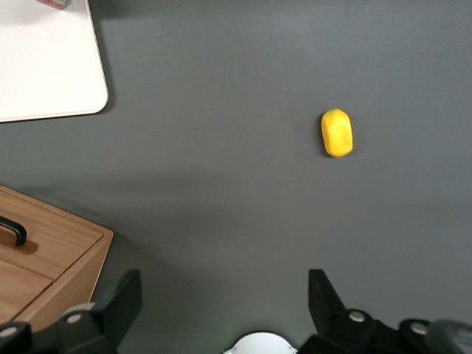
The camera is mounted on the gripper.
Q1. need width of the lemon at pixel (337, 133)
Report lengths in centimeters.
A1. The estimated width of the lemon at pixel (337, 133) is 4.8 centimeters.

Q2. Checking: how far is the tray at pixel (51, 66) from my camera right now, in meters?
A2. Seen from the camera, the tray at pixel (51, 66) lies at a depth of 0.483 meters.

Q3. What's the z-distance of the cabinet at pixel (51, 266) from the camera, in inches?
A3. The cabinet at pixel (51, 266) appears at a camera distance of 17.0 inches.

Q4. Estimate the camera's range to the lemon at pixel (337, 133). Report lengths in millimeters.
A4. Measured from the camera, the lemon at pixel (337, 133) is 467 millimeters away.

